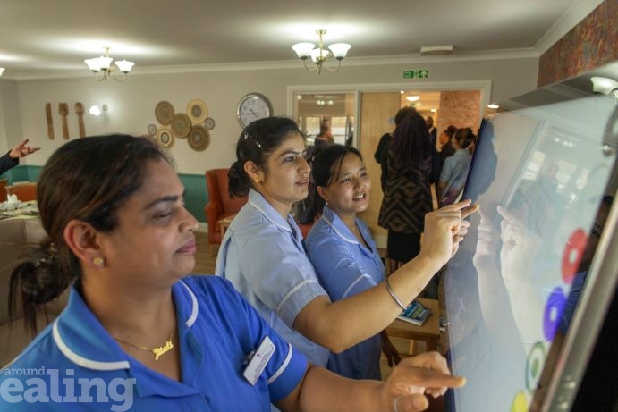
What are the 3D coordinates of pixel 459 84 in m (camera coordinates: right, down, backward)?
(1.75, -1.42, -4.40)

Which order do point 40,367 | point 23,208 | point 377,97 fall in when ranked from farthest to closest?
point 377,97 > point 23,208 > point 40,367

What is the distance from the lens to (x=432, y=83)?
177 inches

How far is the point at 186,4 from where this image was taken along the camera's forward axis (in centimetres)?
272

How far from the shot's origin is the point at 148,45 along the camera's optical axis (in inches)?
160

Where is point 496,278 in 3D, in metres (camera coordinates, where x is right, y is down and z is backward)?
(0.32, 0.12, -0.64)

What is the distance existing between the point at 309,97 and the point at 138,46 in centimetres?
219

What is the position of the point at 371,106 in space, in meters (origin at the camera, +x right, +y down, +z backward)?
(0.83, -1.31, -4.97)

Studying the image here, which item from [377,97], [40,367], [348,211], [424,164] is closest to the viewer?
[40,367]

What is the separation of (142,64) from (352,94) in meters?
3.01

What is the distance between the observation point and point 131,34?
358cm

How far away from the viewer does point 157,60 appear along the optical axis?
5016 mm

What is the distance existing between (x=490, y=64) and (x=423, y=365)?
448cm

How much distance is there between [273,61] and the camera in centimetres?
498

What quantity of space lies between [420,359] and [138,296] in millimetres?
530

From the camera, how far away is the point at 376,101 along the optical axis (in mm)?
4945

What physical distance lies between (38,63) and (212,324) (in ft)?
20.6

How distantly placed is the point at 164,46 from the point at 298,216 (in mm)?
3352

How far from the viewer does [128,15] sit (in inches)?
117

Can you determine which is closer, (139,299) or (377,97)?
(139,299)

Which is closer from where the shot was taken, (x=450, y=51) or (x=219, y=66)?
(x=450, y=51)

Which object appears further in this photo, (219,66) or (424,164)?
(219,66)

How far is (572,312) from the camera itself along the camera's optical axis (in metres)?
0.32
